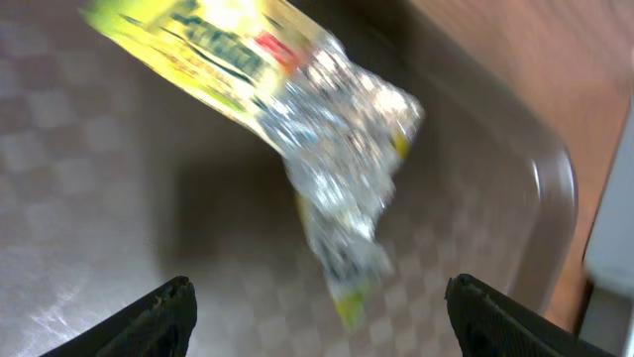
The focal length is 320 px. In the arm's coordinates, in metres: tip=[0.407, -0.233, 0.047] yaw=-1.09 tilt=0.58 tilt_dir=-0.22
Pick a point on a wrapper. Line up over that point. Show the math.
Wrapper: pixel (248, 55)
Where the gripper would land: (271, 251)
Error right in the image ≈ -0.013 m
Error up in the image ≈ 0.080 m
Image right, in the arm's axes = (cos(yaw), sin(yaw)) = (cos(-1.09), sin(-1.09)) = (0.462, -0.887)
Image up, in the arm's axes = (-sin(yaw), cos(yaw)) = (0.887, 0.462)
Move = error right * image right + error up * image up = -0.013 * (0.462, -0.887) + 0.080 * (0.887, 0.462) = (0.065, 0.048) m
New position = tip + move = (0.407, -0.233) + (0.065, 0.048) = (0.472, -0.185) m
Length of the move = sqrt(0.065^2 + 0.048^2) = 0.081 m
Lined up already (within 0.02 m)? 0.081 >= 0.02, so no
